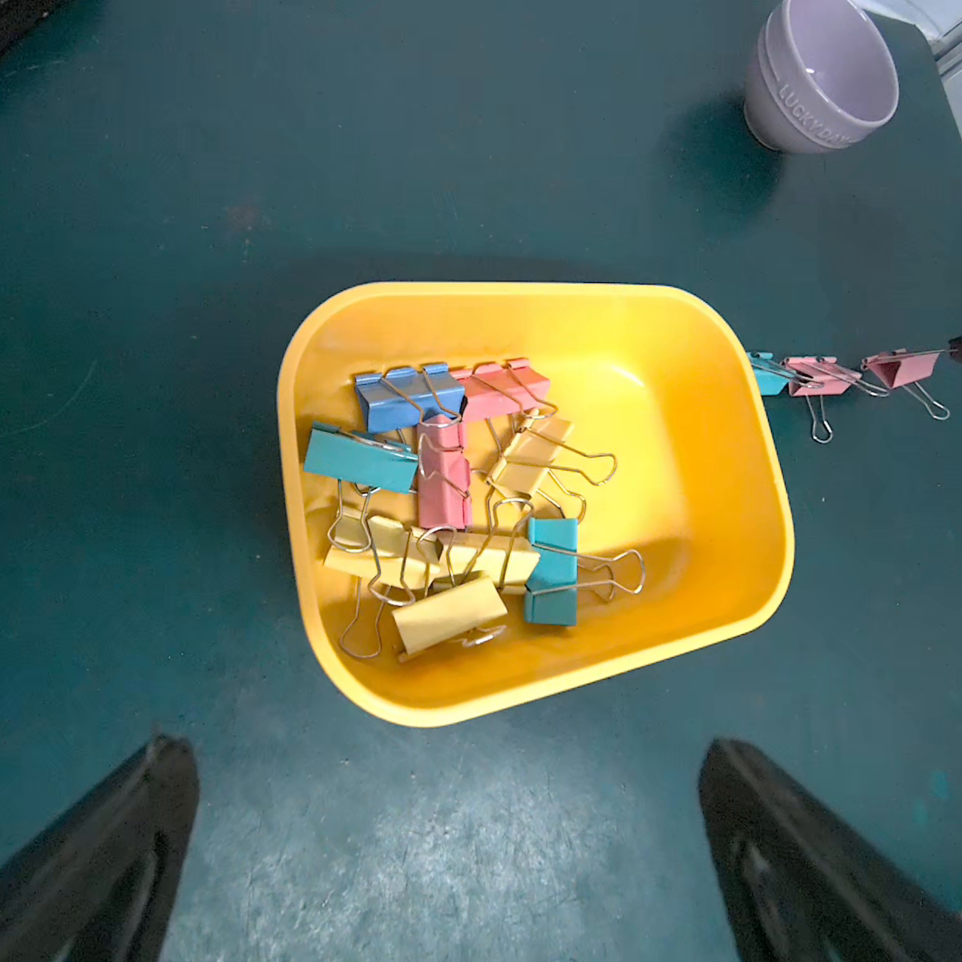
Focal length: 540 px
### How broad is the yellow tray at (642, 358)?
160 millimeters.

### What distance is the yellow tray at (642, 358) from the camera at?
317 millimeters.

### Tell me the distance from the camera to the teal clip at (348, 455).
241 millimeters.

